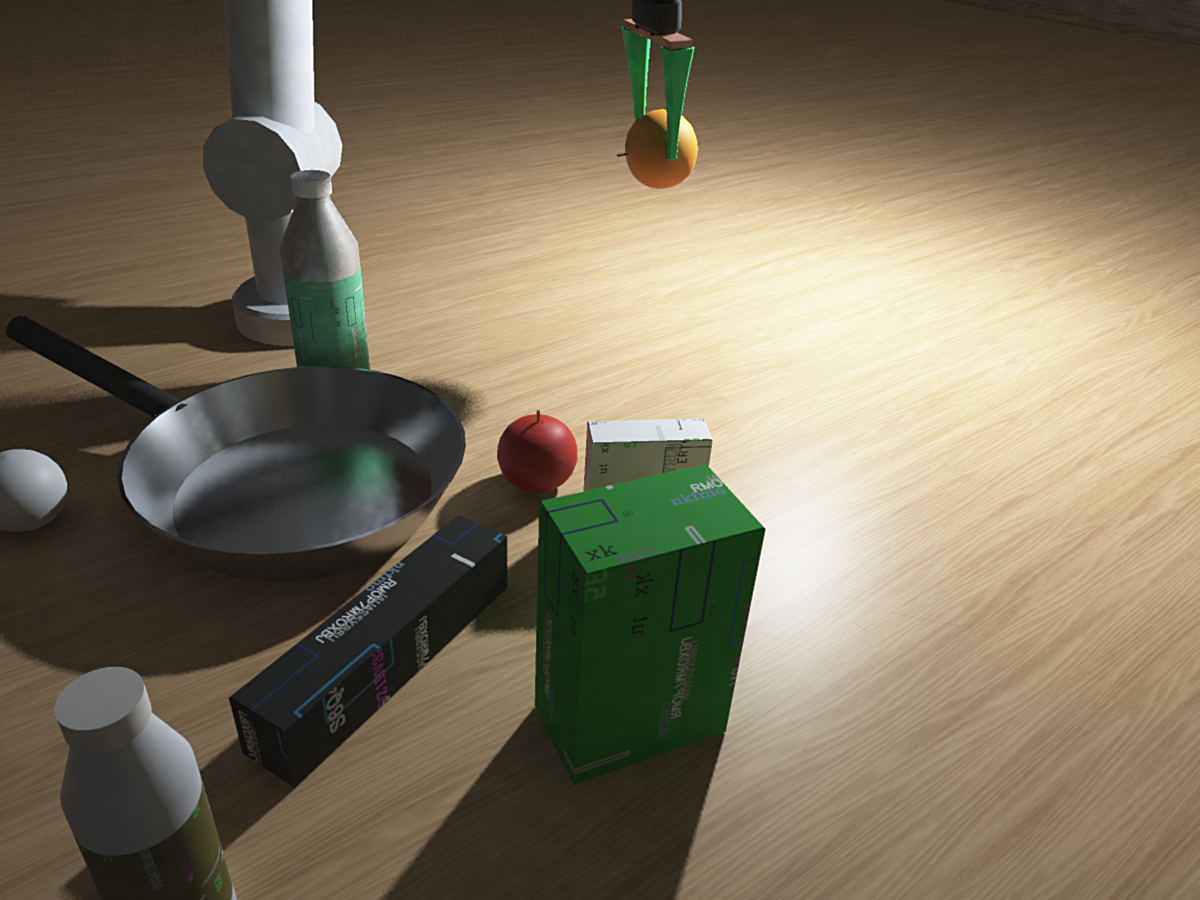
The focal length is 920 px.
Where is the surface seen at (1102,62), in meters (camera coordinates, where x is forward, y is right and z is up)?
(2.358, 1.281, 0.988)

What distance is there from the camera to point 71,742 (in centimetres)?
33.5

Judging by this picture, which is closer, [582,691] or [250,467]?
[582,691]

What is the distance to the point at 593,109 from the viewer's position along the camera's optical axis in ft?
5.547

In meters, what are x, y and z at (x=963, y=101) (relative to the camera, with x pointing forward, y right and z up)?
(1.907, 0.750, 0.719)

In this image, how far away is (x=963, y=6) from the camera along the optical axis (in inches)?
120.60

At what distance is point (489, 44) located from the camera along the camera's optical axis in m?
2.127

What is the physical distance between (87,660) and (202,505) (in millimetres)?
149

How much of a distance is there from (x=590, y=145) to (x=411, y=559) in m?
1.087

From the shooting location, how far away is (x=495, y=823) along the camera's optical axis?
1.568ft

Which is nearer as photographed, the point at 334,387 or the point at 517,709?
the point at 517,709

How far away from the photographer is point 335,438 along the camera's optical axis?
0.755 m

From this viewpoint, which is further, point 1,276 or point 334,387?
point 1,276

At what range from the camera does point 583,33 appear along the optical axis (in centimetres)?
230.1

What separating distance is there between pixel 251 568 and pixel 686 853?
0.324m

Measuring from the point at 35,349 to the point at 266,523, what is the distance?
26.3 centimetres

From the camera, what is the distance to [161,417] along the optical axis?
27.39 inches
